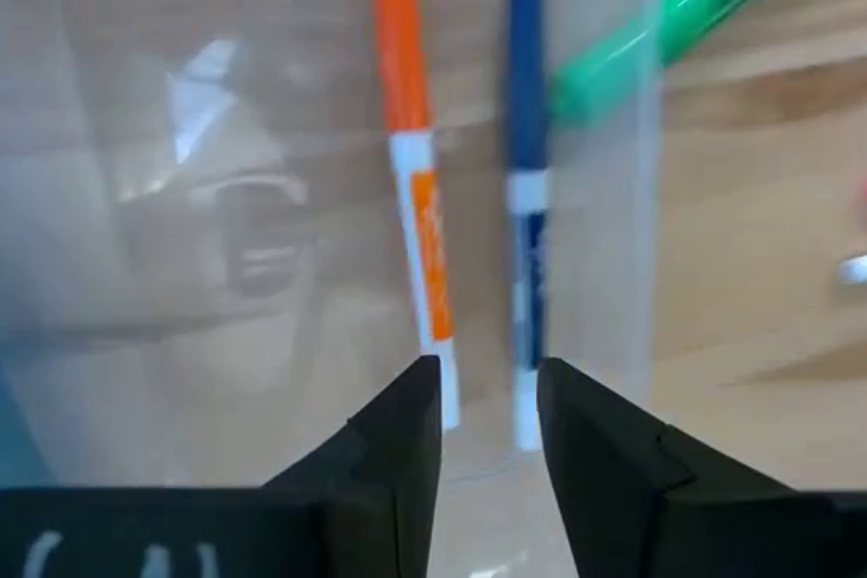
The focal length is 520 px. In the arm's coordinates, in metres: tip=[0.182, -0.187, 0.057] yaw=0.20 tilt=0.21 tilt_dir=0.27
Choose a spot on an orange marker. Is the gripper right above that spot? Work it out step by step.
Orange marker: pixel (416, 215)
Where the gripper would land: (447, 299)
Gap right in the image ≈ -0.009 m
Gap up in the image ≈ 0.026 m
Image right, in the arm's axes = (cos(yaw), sin(yaw)) = (cos(0.20), sin(0.20)) = (0.980, 0.199)
Image up, in the arm's axes = (-sin(yaw), cos(yaw)) = (-0.199, 0.980)
Move = gap right × image right + gap up × image up = -0.009 × (0.980, 0.199) + 0.026 × (-0.199, 0.980) = (-0.014, 0.024) m
Target = tip + move = (0.182, -0.187) + (-0.014, 0.024) = (0.168, -0.163) m
Length of the move = √((-0.014)² + 0.024²) = 0.028 m
Lined up (within 0.02 m)? 0.028 ≥ 0.02, so no
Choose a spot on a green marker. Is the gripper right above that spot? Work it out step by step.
Green marker: pixel (594, 81)
Where the gripper would land: (447, 299)
Gap right in the image ≈ 0.040 m
Gap up in the image ≈ 0.062 m
Image right, in the arm's axes = (cos(yaw), sin(yaw)) = (cos(0.20), sin(0.20)) = (0.980, 0.199)
Image up, in the arm's axes = (-sin(yaw), cos(yaw)) = (-0.199, 0.980)
Move = gap right × image right + gap up × image up = 0.040 × (0.980, 0.199) + 0.062 × (-0.199, 0.980) = (0.027, 0.069) m
Target = tip + move = (0.182, -0.187) + (0.027, 0.069) = (0.209, -0.118) m
Length of the move = √(0.027² + 0.069²) = 0.074 m
Lined up (within 0.02 m)? 0.074 ≥ 0.02, so no
